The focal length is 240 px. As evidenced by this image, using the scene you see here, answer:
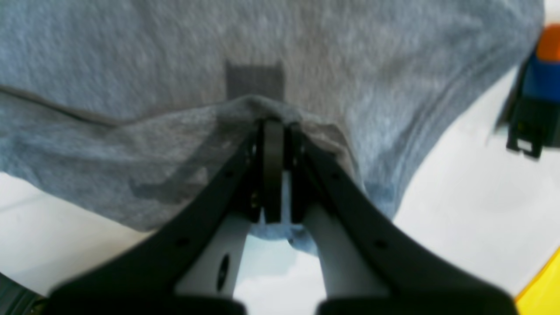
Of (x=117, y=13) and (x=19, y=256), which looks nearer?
(x=117, y=13)

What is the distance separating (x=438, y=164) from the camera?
0.181 metres

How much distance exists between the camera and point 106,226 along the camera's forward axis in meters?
0.203

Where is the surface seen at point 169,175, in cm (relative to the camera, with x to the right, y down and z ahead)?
(-7.1, 1.1, 15.4)

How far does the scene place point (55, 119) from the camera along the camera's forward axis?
0.139 m

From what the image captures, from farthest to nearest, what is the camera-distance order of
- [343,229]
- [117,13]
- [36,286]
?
[36,286], [117,13], [343,229]

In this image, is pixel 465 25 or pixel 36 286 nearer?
pixel 465 25

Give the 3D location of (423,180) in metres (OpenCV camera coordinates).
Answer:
(0.112, 0.017, 0.187)

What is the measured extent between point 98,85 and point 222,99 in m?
0.069

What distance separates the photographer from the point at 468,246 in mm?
221

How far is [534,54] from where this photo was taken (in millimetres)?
142

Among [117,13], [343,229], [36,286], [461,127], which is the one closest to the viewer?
[343,229]

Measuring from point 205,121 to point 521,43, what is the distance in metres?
0.192

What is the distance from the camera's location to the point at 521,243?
0.726 ft

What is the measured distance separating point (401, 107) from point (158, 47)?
0.464ft

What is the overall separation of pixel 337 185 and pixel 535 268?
30.8 centimetres

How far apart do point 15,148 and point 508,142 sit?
303 millimetres

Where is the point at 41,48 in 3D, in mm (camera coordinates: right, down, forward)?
(-127, -58, 125)

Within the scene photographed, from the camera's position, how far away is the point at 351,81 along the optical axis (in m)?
0.137

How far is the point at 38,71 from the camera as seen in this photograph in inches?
5.10

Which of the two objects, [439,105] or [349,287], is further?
[439,105]

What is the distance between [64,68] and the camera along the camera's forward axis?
129 millimetres

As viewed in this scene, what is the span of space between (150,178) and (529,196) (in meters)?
0.295
